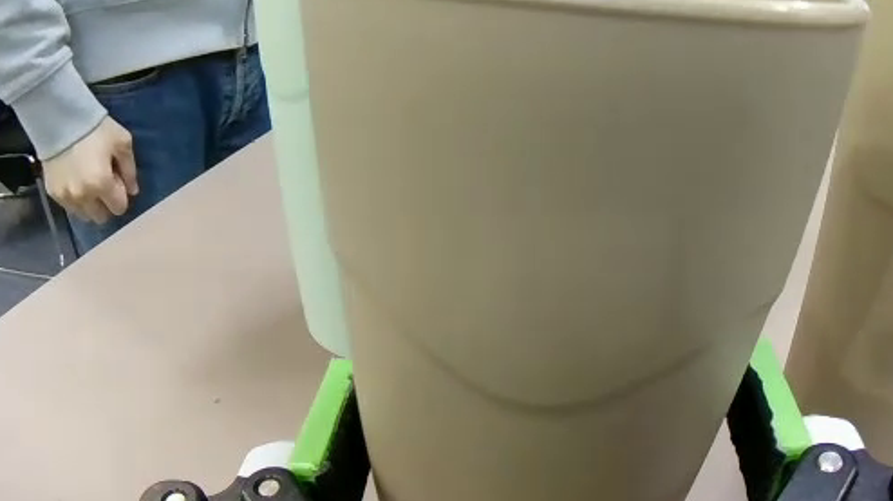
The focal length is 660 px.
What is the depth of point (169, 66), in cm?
61.9
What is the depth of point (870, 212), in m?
0.16
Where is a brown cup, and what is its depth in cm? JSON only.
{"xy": [572, 230], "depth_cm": 6.3}
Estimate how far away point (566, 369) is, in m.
0.07
